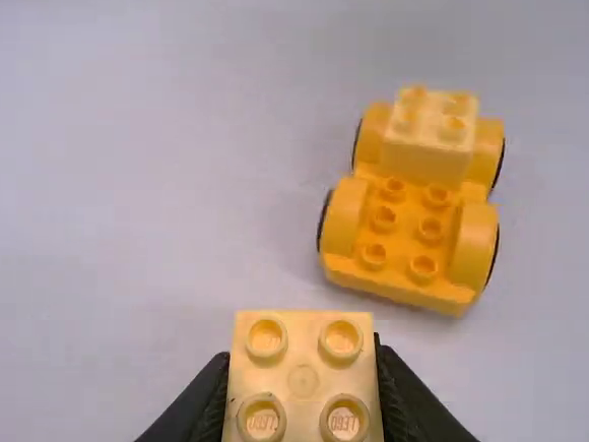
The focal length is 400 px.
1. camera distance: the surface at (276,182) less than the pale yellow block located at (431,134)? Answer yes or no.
no
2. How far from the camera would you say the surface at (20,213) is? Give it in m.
0.191 meters
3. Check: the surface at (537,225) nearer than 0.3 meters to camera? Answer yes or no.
yes
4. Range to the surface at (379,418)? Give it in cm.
7.8 centimeters
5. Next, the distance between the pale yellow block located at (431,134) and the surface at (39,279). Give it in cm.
16.9 centimeters
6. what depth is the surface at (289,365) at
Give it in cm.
8.4 centimeters
